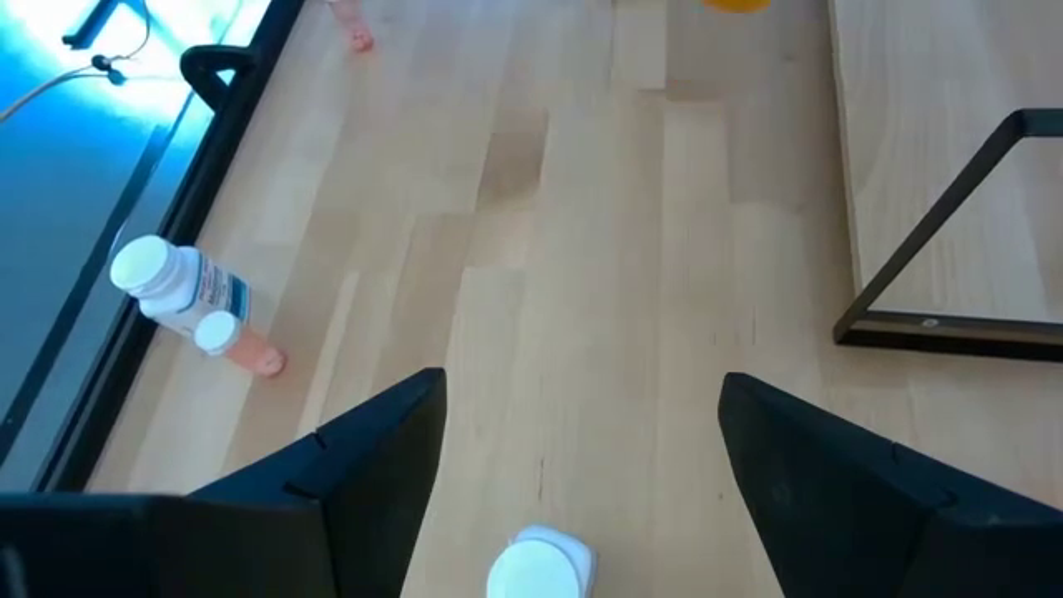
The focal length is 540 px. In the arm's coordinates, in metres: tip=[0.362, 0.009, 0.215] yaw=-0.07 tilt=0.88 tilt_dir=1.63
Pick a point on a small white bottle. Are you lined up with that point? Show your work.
Small white bottle: at (540, 567)
Spot straight below the gripper: (616, 533)
Gap right in the picture ≈ -0.031 m
Gap up in the picture ≈ -0.022 m
Picture right, in the arm's axes = (cos(yaw), sin(yaw)) = (cos(-0.07), sin(-0.07)) = (0.998, -0.070)
Picture up, in the arm's axes = (-sin(yaw), cos(yaw)) = (0.070, 0.998)
Move = gap right * picture right + gap up * picture up = -0.031 * (0.998, -0.070) + (-0.022) * (0.070, 0.998) = (-0.032, -0.020) m
New position = tip + move = (0.362, 0.009) + (-0.032, -0.020) = (0.330, -0.011) m
Length of the move = sqrt((-0.032)^2 + (-0.020)^2) = 0.038 m
Lined up (within 0.02 m)? 0.038 >= 0.02, so no
